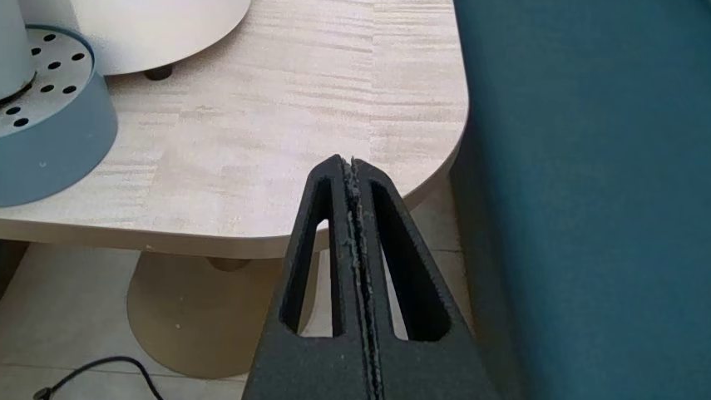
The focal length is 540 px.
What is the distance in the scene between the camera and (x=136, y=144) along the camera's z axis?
1.076ft

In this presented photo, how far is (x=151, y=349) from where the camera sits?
3.127 ft

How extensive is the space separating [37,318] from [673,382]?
1019 mm

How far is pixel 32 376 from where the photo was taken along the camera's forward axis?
898mm

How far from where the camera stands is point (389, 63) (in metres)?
0.39

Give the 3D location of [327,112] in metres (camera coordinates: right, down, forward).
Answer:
(-0.020, -0.058, 0.356)

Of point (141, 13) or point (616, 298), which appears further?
point (616, 298)

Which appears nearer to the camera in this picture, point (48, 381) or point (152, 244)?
point (152, 244)

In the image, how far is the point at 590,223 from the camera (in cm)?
69.0

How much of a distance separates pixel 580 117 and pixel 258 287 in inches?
25.36

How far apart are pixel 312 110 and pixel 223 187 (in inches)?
3.41

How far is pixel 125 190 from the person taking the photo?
0.993ft

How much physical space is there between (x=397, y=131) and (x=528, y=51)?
2.234 ft

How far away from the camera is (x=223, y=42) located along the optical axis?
408 mm

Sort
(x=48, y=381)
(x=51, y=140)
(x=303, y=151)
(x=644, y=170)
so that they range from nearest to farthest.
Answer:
(x=51, y=140)
(x=303, y=151)
(x=644, y=170)
(x=48, y=381)

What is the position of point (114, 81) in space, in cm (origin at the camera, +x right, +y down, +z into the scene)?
(-17.5, -8.5, 36.9)

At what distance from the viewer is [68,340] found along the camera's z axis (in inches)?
37.29

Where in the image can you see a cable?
(141, 367)
